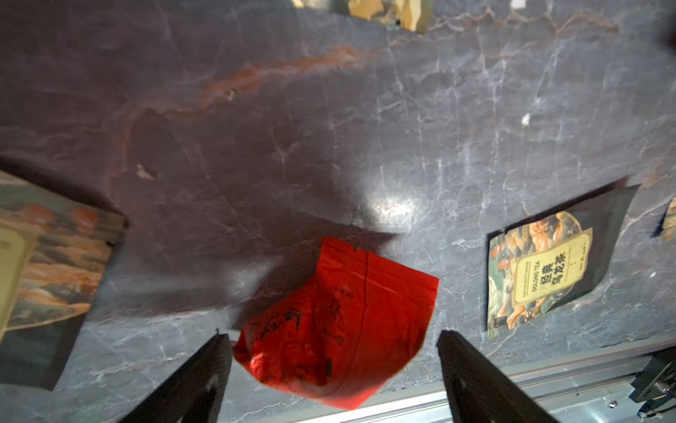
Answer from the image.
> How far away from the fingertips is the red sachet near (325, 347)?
0.015 m.
